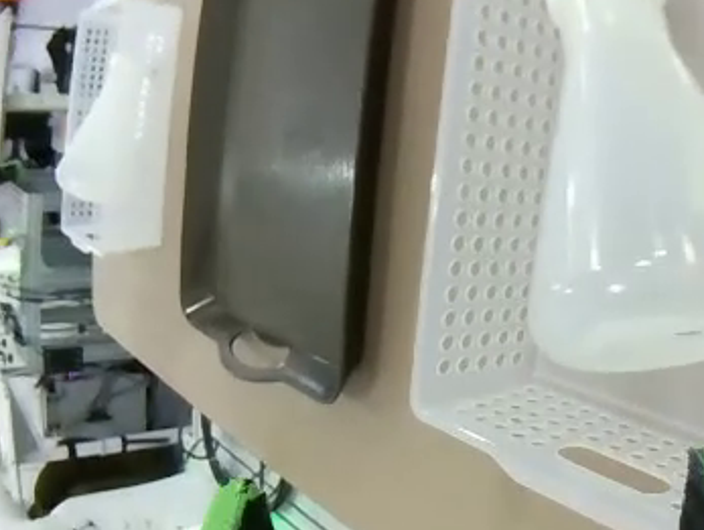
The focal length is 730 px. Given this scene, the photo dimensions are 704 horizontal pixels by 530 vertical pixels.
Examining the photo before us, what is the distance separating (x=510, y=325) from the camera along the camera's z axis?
363 mm

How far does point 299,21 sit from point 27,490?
2712 mm

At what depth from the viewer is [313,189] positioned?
1.809ft

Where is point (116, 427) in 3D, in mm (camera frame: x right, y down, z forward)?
(-1168, 768, 3426)

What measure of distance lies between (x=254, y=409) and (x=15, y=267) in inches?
80.60

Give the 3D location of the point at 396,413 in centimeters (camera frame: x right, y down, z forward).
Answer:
(2.9, 9.8, 48.0)

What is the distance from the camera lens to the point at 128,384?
3400 mm

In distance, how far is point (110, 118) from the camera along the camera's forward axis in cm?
83.8

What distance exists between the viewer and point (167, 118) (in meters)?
0.798

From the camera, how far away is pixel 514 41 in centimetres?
33.1

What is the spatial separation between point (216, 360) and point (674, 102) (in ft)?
1.811

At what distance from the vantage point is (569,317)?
0.845ft

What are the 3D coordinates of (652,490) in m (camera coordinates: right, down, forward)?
(0.136, 0.103, 0.305)

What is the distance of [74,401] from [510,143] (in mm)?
3301

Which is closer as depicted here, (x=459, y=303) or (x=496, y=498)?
(x=459, y=303)

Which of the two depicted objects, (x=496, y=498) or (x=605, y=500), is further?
(x=496, y=498)

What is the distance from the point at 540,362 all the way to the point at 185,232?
1.383ft

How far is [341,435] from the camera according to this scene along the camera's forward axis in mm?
535

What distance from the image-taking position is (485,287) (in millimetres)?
350

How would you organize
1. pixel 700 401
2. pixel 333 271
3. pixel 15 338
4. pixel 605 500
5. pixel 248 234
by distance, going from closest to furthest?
pixel 605 500 → pixel 700 401 → pixel 333 271 → pixel 248 234 → pixel 15 338

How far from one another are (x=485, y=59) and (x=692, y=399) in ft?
0.594

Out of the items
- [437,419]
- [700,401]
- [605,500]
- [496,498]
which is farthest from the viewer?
[496,498]

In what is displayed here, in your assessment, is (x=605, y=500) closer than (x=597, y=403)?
Yes
